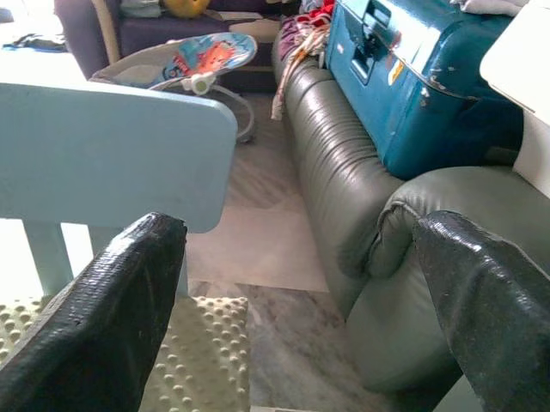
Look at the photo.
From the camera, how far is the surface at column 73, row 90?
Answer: 41.1 cm
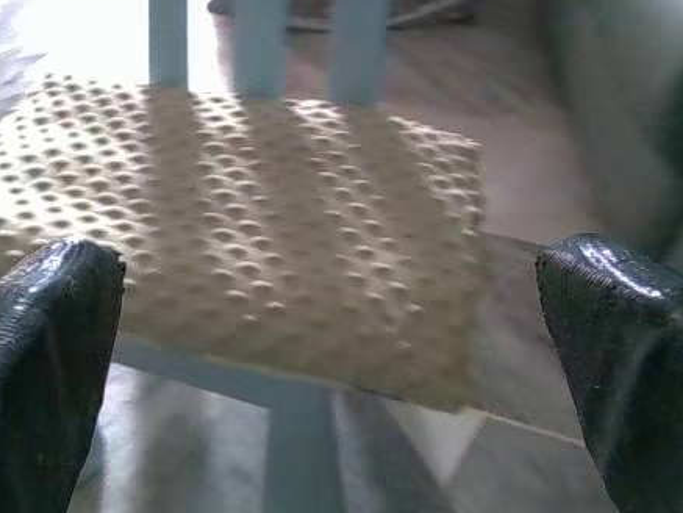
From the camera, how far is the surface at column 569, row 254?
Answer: 9.7 cm
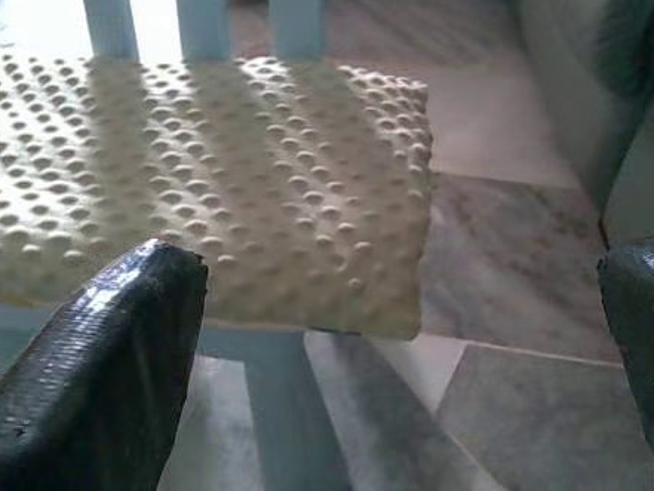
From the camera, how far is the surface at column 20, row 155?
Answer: 47.3 cm
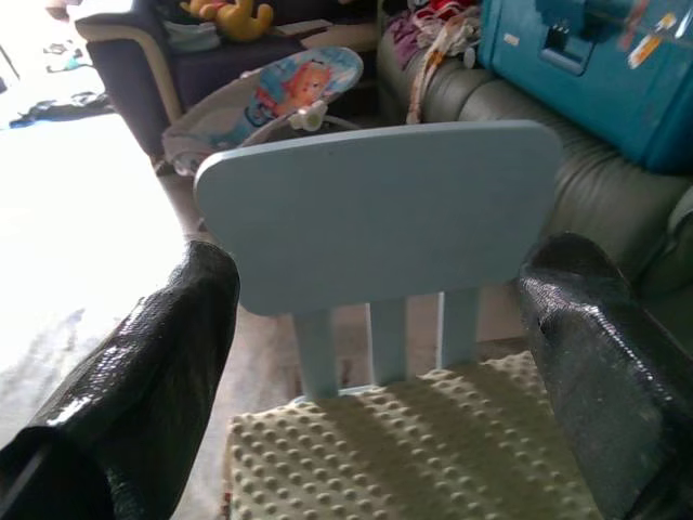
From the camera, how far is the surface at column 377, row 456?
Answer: 50.0 cm
